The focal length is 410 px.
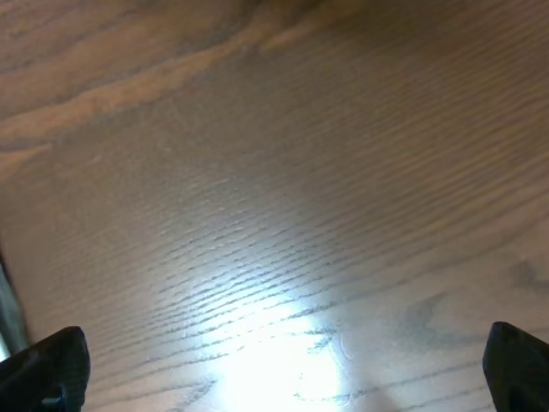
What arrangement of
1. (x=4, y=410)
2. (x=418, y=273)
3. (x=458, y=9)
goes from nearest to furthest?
(x=4, y=410) < (x=458, y=9) < (x=418, y=273)

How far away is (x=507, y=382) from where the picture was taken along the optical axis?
8.1cm

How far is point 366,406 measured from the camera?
27.3 centimetres

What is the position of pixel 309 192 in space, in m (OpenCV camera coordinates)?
(0.022, -0.008, 0.246)

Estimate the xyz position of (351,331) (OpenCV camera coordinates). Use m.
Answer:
(0.051, 0.083, 0.263)

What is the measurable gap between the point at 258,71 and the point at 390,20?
0.080 meters

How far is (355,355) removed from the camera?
10.48 inches

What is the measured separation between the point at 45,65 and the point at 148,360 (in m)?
0.194

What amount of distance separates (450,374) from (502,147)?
0.501 ft

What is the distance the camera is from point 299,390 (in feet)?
0.892

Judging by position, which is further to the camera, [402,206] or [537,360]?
[402,206]

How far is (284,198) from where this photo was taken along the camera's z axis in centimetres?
24.7

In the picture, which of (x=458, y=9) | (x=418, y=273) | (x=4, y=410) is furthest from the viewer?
(x=418, y=273)

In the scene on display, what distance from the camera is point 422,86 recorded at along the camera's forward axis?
23.3 cm

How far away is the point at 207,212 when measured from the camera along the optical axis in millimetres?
250

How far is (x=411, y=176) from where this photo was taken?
24.3cm

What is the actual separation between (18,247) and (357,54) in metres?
0.240

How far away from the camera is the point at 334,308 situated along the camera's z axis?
260 mm

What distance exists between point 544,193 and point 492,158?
41 mm

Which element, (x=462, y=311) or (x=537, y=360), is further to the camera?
(x=462, y=311)

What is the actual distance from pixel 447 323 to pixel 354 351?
64mm

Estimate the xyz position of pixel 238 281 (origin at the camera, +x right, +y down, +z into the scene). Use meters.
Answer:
(-0.023, 0.049, 0.258)

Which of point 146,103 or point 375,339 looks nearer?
point 146,103
